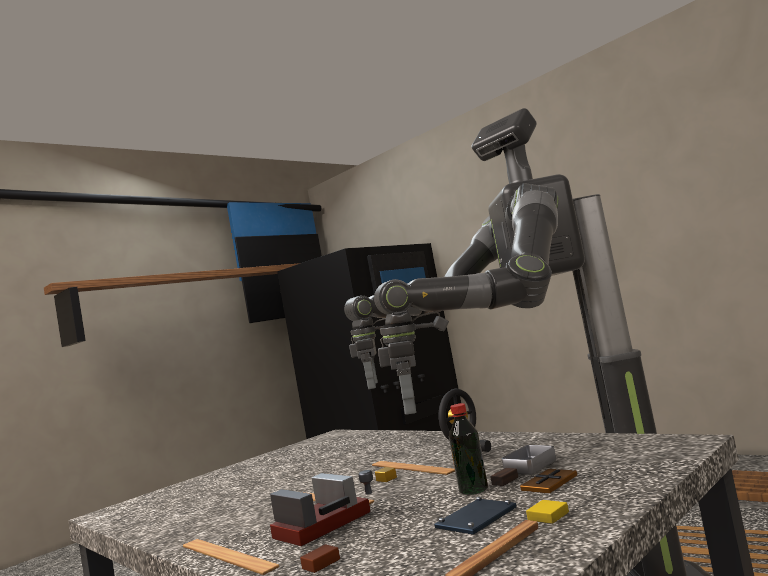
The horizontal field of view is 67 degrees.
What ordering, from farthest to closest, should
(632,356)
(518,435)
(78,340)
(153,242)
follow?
(153,242), (78,340), (632,356), (518,435)

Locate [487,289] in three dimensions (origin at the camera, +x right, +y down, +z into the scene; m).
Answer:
(0.205, 0.003, 1.158)

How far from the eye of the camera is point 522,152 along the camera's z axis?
173.8 cm

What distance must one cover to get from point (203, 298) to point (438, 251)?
2056mm

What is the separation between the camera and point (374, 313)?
1646 millimetres

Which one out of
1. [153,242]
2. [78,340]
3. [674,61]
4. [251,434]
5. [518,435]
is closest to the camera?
[518,435]

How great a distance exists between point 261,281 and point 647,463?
14.595 ft

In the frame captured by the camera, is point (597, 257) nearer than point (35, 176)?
Yes

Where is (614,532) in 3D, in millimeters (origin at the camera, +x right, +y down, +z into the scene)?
(317, 336, 803)

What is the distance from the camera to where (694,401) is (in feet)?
11.580

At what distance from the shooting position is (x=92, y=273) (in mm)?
4460

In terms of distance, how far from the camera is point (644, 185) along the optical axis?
3621 millimetres

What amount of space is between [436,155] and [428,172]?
0.157 meters

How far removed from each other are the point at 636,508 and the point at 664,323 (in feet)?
10.038

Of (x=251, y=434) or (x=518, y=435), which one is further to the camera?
(x=251, y=434)

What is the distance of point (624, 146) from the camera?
12.092 feet

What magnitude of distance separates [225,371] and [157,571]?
4133 millimetres

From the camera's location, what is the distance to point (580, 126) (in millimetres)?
3879

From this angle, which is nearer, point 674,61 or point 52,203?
point 674,61

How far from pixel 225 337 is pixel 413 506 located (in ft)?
14.122

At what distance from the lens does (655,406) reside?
3.699 m

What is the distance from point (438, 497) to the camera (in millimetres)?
1094

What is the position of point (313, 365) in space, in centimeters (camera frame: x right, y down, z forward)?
(-56.0, 61.6, 464.6)
